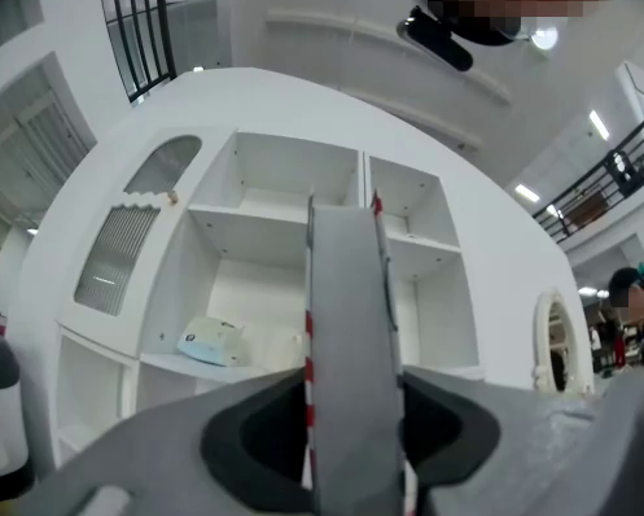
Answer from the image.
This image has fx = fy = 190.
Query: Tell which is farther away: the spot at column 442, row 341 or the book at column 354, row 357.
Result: the spot at column 442, row 341
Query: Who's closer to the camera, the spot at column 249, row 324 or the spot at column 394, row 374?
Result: the spot at column 394, row 374
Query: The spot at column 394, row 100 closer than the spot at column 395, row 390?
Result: no
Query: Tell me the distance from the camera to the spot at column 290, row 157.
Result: ~23.7 in
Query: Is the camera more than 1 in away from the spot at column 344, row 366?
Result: yes
